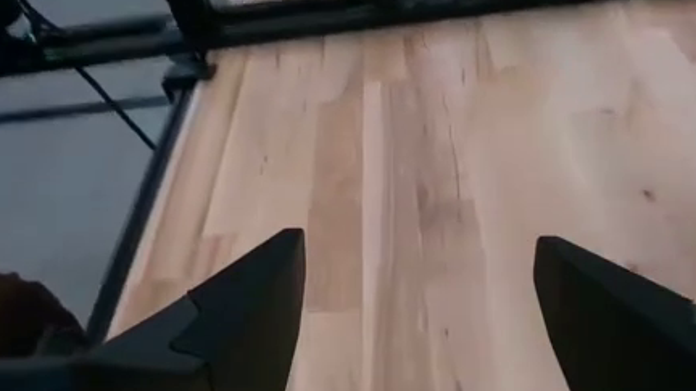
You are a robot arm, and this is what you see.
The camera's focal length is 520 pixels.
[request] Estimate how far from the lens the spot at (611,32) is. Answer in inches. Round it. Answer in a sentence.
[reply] The z-distance from the camera to the spot at (611,32) is 20 inches.
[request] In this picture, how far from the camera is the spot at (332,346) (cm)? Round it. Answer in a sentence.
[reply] From the lens, the spot at (332,346) is about 35 centimetres away.
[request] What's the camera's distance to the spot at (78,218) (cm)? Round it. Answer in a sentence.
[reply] The spot at (78,218) has a depth from the camera of 153 centimetres.
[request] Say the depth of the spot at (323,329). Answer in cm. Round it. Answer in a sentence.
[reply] The spot at (323,329) is at a depth of 36 centimetres.
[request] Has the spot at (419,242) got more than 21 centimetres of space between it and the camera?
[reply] yes
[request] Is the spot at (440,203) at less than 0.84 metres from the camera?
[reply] yes
